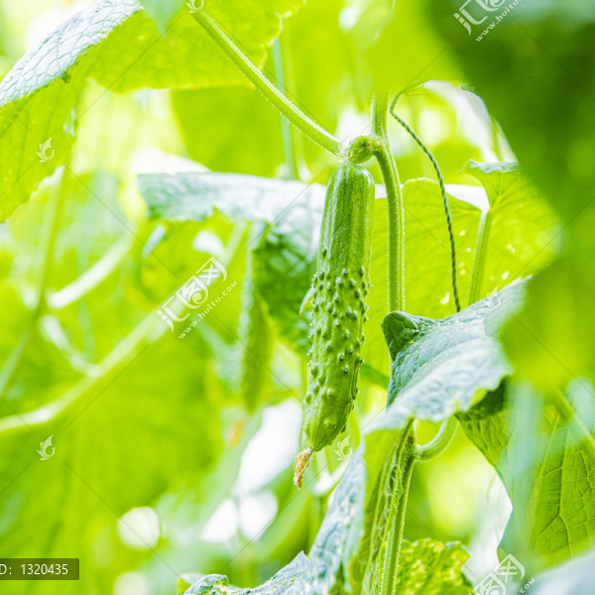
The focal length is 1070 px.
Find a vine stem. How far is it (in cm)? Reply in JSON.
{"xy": [393, 201], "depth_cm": 47.1}
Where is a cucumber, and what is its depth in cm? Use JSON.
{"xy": [338, 304], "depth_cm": 46.3}
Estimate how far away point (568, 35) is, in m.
0.31
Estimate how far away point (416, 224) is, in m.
0.61
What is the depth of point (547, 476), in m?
0.51
